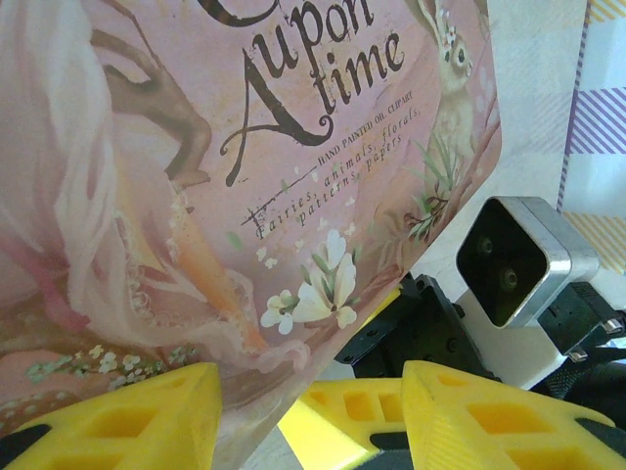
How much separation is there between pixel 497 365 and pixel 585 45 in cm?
58.7

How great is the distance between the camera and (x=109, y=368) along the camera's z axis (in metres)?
0.078

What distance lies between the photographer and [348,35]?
4.14 inches

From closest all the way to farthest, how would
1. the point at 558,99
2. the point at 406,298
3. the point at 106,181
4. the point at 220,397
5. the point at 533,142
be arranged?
the point at 106,181 < the point at 220,397 < the point at 406,298 < the point at 533,142 < the point at 558,99

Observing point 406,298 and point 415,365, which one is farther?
point 406,298

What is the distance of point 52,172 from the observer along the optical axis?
6.6 cm

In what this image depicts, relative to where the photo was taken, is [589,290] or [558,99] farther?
[558,99]

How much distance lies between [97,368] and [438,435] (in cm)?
6.7

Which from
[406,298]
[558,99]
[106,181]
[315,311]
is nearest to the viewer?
[106,181]

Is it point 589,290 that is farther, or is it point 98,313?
point 589,290

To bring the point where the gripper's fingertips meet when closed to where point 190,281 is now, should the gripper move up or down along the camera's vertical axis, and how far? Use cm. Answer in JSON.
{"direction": "up", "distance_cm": 2.5}

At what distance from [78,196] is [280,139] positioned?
0.047 metres

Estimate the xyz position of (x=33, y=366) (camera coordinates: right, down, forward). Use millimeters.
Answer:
(-50, 24, 69)

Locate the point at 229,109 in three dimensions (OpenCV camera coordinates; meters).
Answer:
(-0.017, -0.028, 0.086)

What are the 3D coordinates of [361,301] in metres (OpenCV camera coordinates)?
(0.018, 0.022, 0.131)

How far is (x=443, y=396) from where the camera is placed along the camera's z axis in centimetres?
7.2

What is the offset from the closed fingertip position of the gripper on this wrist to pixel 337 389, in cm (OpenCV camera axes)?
(1.0, 2.0, 4.7)

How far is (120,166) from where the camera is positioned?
7.3 cm

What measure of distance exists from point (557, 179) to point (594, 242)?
0.138m

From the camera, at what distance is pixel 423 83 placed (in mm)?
131

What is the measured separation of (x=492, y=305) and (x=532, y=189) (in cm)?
36.2

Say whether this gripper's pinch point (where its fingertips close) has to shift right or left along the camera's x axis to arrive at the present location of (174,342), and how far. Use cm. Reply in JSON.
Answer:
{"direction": "left", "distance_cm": 3.1}

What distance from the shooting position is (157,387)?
7.6cm

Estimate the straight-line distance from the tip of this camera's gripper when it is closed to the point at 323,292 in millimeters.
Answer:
31

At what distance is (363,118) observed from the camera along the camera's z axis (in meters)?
0.115

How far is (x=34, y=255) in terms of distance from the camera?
0.217 ft

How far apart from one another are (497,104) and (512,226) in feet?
0.191
